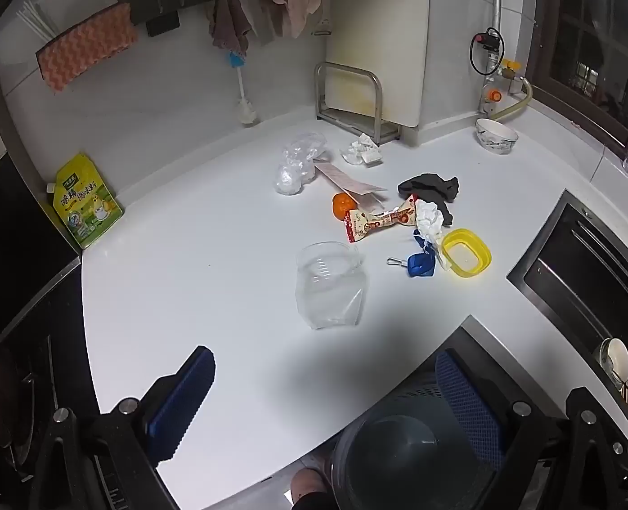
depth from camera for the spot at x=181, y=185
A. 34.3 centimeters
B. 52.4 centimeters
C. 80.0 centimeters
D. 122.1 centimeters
B
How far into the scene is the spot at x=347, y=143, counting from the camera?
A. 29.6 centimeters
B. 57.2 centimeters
B
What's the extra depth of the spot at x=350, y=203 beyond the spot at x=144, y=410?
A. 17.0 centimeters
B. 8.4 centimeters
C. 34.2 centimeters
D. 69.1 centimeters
C
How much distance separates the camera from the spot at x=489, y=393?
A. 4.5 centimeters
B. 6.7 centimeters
B
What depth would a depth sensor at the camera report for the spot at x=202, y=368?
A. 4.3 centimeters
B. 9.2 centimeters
B
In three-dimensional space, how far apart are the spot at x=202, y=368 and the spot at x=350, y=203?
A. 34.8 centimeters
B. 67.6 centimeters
A
